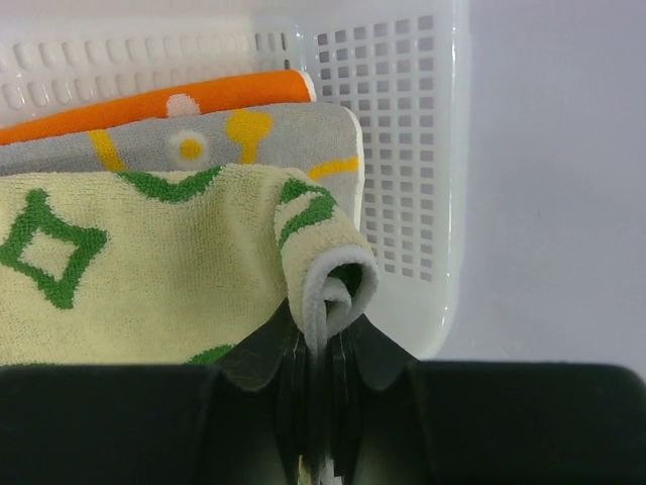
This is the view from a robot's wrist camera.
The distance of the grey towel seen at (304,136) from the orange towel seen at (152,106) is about 77 mm.
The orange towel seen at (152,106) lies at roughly 191 mm from the camera.
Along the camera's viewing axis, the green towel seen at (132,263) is 149 mm out.
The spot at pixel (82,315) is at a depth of 150 mm.
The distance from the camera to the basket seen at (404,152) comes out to 249 mm.
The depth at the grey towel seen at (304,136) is 218 mm.
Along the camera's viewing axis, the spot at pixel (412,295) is 278 mm out.
